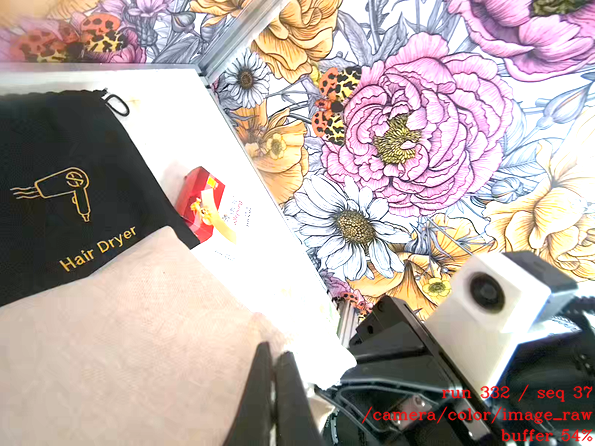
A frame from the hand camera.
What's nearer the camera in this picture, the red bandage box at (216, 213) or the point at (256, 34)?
The red bandage box at (216, 213)
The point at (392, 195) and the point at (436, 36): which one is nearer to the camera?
The point at (436, 36)
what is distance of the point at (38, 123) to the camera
10.4 in
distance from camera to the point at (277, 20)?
21.0 in
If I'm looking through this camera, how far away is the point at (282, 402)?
2.7 in
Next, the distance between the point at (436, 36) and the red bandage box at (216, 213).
19.7 in
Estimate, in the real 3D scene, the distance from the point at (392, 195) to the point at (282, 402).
24.3 in
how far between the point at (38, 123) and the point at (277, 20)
19.1 in
